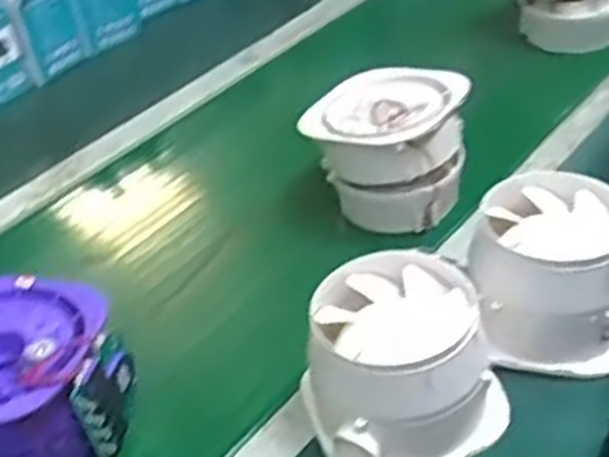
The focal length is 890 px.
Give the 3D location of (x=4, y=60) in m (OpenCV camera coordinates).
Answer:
(-0.355, -0.199, 1.087)

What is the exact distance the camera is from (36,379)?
1.951 ft

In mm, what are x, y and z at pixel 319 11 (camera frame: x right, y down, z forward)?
(20, -283, 1167)

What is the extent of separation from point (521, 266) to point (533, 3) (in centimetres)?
54.5

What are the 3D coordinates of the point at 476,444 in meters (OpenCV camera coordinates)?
(0.119, 0.149, 0.604)

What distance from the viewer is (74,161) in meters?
0.987

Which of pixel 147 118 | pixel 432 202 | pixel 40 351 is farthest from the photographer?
pixel 147 118

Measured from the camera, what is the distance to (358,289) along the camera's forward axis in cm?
63.3

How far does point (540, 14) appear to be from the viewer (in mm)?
1055

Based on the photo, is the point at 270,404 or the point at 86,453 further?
the point at 270,404

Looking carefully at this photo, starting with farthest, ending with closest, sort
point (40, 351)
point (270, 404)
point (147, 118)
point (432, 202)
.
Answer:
point (270, 404)
point (147, 118)
point (432, 202)
point (40, 351)

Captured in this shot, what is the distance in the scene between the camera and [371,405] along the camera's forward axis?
22.78 inches

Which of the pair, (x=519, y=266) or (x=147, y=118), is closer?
(x=519, y=266)

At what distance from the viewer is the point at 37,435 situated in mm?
596

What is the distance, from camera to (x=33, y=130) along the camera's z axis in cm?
123.8

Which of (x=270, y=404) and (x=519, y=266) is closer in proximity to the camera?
(x=519, y=266)

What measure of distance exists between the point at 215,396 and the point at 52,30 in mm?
674

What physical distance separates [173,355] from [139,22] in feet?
1.849

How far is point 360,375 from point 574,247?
0.808 feet

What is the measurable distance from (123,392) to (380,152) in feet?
0.989

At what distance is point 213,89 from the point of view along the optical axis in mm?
1053

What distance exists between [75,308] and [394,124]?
31.5cm

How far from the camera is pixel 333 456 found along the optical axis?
61.3cm
